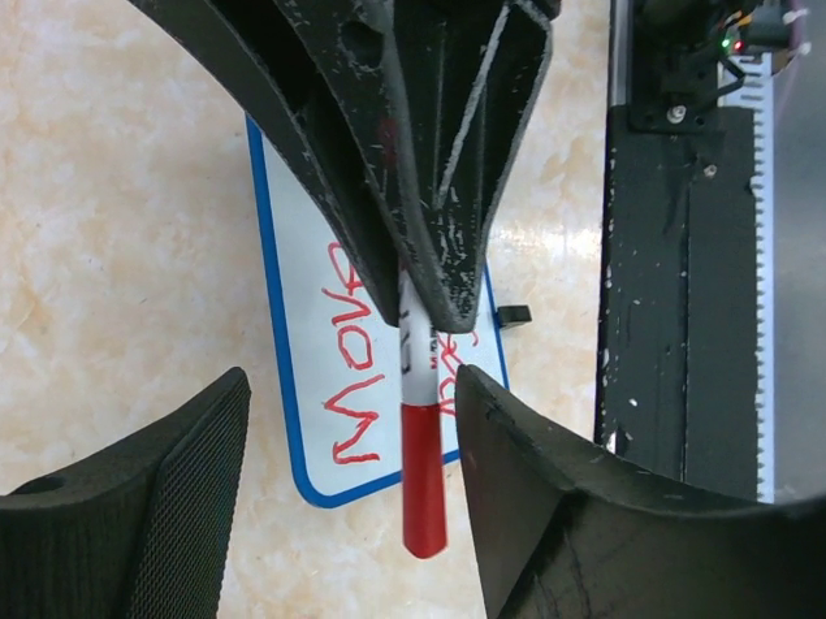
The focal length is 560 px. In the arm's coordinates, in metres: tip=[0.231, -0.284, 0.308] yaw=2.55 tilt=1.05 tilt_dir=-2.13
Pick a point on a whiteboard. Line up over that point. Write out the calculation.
Whiteboard: at (337, 349)
Spot straight below the gripper: (370, 395)
Offset right in the image ≈ -0.016 m
Offset up in the image ≈ 0.023 m
Image right, in the arm's axes = (cos(yaw), sin(yaw)) = (cos(2.55), sin(2.55)) = (-0.830, 0.558)
Image up, in the arm's axes = (-sin(yaw), cos(yaw)) = (-0.558, -0.830)
Move = offset right * image right + offset up * image up = -0.016 * (-0.830, 0.558) + 0.023 * (-0.558, -0.830) = (0.000, -0.028) m
New position = tip + move = (0.231, -0.284) + (0.000, -0.028) = (0.231, -0.312) m
Length of the move = sqrt(0.000^2 + (-0.028)^2) = 0.028 m
Lined up before the move (within 0.02 m)? 0.028 >= 0.02, so no
